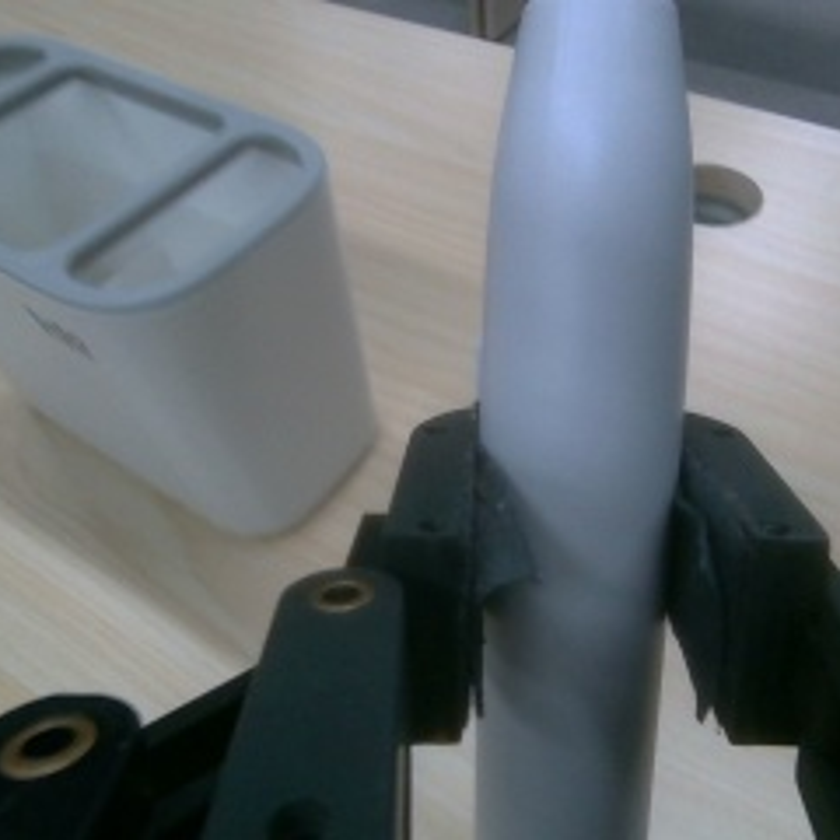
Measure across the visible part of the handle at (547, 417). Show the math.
Physical span: about 2.4 cm
Edges: (476, 413), (679, 426)
Span in pixels = sqrt((679 - 476)^2 + (426 - 413)^2) = 203 px
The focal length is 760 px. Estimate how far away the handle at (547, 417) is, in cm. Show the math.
Depth = focal length * physical span / span in pixels = 760 * 2.4 / 203 = 9.0 cm
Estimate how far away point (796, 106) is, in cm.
158.1
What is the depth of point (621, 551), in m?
0.088
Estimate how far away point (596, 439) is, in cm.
8.5
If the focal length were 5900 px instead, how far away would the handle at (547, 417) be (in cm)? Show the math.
Depth = focal length * physical span / span in pixels = 5900 * 2.4 / 203 = 69.8 cm
